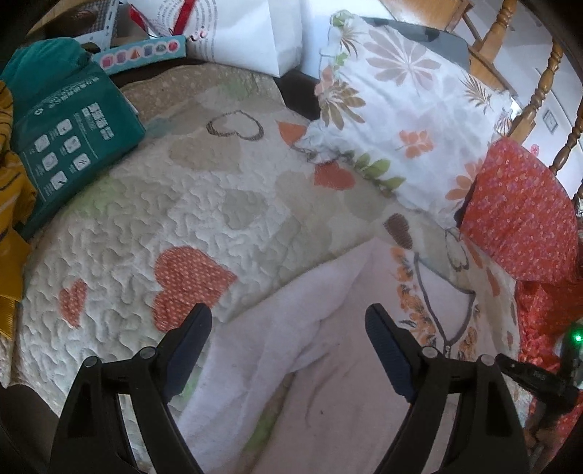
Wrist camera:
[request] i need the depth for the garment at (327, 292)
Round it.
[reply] From the lens, the garment at (327, 292) is about 23 centimeters away.
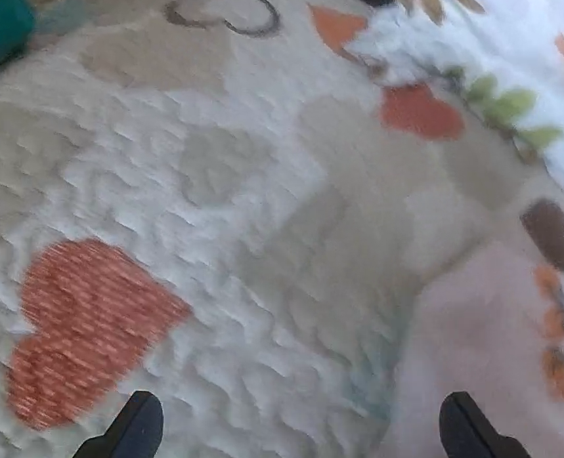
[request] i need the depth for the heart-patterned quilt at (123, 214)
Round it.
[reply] From the lens, the heart-patterned quilt at (123, 214) is about 20 centimeters away.
